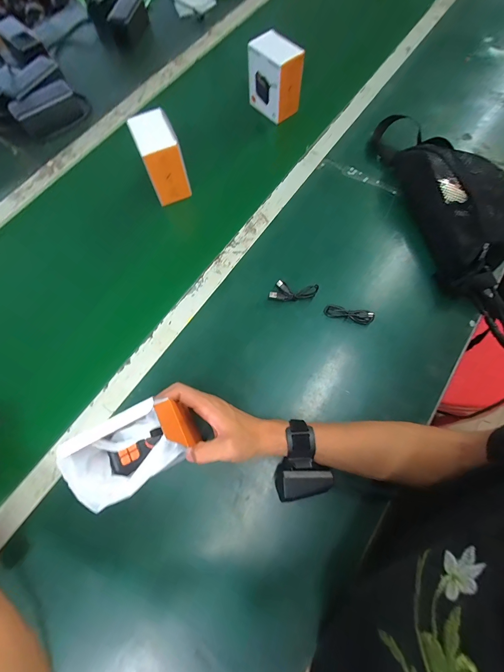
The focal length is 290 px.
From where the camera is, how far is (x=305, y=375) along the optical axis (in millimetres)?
459

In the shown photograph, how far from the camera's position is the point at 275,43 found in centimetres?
61.9

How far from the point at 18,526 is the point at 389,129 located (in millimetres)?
904

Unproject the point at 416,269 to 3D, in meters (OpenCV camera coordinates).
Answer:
(0.281, -0.113, 0.502)

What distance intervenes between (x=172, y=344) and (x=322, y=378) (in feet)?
0.797

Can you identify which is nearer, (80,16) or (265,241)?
(265,241)

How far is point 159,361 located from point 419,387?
0.403 meters

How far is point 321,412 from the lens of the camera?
438mm

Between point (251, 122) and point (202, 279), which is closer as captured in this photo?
point (202, 279)

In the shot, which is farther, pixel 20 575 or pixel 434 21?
pixel 434 21

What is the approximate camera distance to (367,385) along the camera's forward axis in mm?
454

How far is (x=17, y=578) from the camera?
380mm

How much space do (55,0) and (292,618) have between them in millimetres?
2304

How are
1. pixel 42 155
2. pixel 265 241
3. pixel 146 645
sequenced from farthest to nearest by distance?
pixel 42 155, pixel 265 241, pixel 146 645

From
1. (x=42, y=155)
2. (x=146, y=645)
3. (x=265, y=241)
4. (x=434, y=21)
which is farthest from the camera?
(x=434, y=21)

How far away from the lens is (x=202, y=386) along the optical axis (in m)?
0.442

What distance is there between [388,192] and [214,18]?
854 millimetres

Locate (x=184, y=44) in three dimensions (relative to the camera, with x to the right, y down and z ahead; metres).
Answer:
(-0.200, -0.860, 0.869)

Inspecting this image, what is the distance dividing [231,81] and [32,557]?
97.0 cm

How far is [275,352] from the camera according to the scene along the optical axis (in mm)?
474

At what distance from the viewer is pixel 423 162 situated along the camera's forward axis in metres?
0.507

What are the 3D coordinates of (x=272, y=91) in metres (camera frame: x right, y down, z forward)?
(0.044, -0.511, 0.615)

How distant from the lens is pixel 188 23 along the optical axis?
0.830 metres
